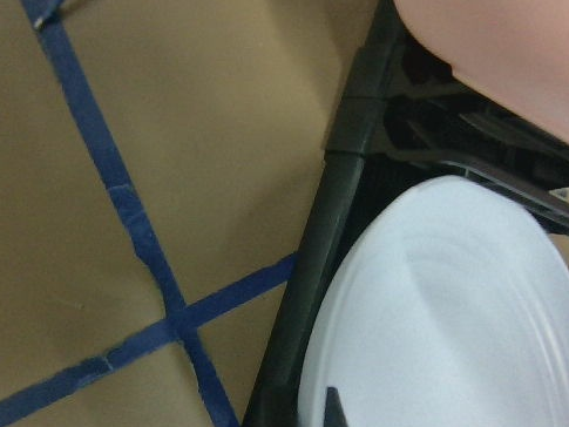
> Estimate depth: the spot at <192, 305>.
I'd estimate 215 millimeters.
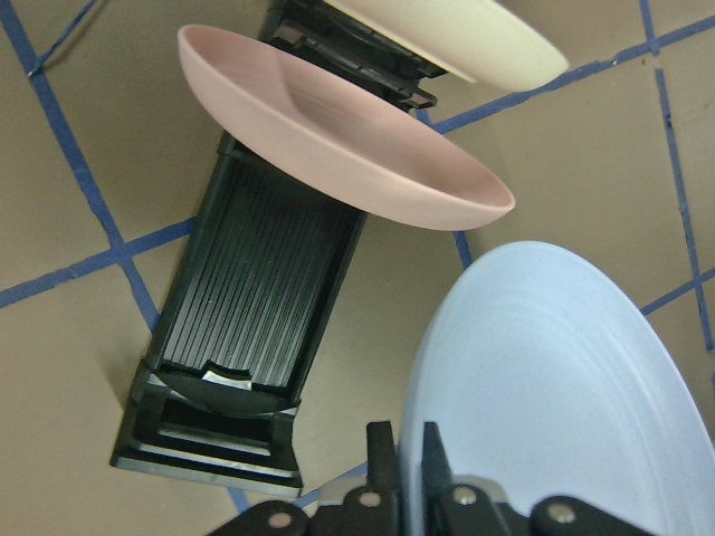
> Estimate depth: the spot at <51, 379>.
I'd estimate 341 millimeters.
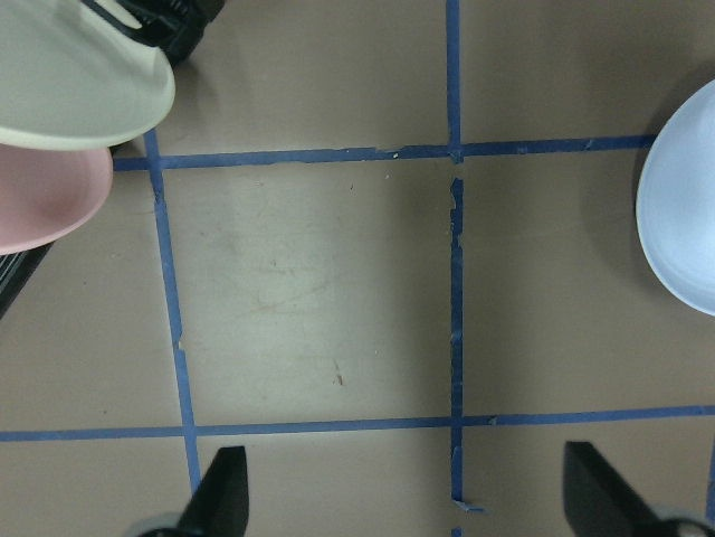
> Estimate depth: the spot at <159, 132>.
I'd estimate 410 millimeters.
